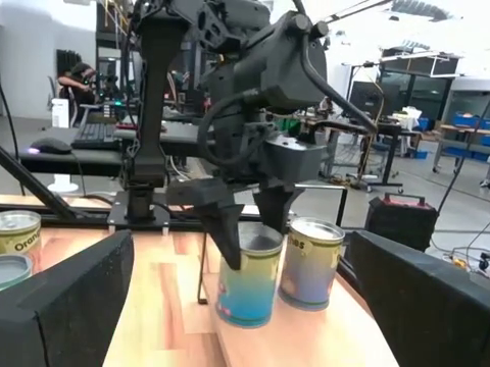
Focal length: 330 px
**How far forward along the approach axis does the blue can at (246,285) sit relative to the gripper's fingertips? Report lengths in millimeters. No need to be exact.**
201 mm

